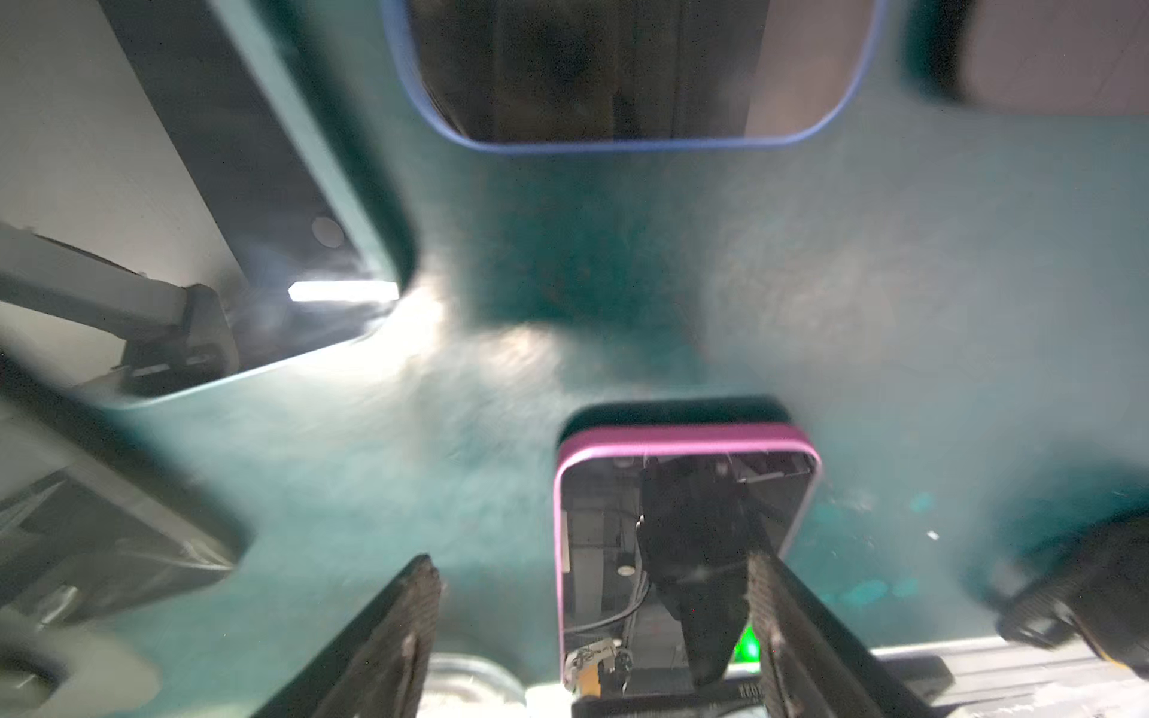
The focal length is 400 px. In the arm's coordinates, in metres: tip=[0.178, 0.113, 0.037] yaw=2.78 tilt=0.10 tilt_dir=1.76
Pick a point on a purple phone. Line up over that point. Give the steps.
Purple phone: at (640, 469)
Where the gripper would land: (580, 491)
Gap right in the picture: about 0.016 m
Gap up in the picture: about 0.007 m
Picture right, in the arm's axes = (cos(yaw), sin(yaw)) = (cos(2.78), sin(2.78)) = (-0.935, 0.354)
Picture up, in the arm's axes = (-sin(yaw), cos(yaw)) = (-0.354, -0.935)
Move = gap right * picture right + gap up * picture up = 0.016 * (-0.935, 0.354) + 0.007 * (-0.354, -0.935) = (-0.017, -0.001) m
Goal = tip + move = (0.178, 0.113) + (-0.017, -0.001) = (0.161, 0.112) m
Distance to move = sqrt((-0.017)^2 + (-0.001)^2) = 0.017 m
Lined up before the move (within 0.02 m)? 0.017 < 0.02, so yes
